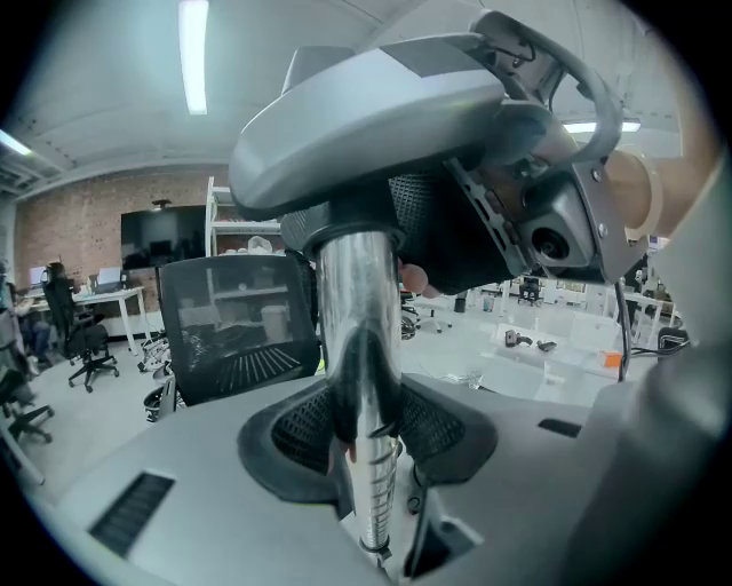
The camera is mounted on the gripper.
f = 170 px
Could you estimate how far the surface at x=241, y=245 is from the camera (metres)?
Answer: 2.432 m
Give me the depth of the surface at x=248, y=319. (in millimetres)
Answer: 541 mm
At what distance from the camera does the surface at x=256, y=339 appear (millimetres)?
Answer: 544 mm
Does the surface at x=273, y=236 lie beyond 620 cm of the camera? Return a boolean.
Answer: False
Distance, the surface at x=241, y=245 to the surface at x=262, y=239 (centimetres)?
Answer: 63.6 cm
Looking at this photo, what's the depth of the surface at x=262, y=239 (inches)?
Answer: 85.0 in
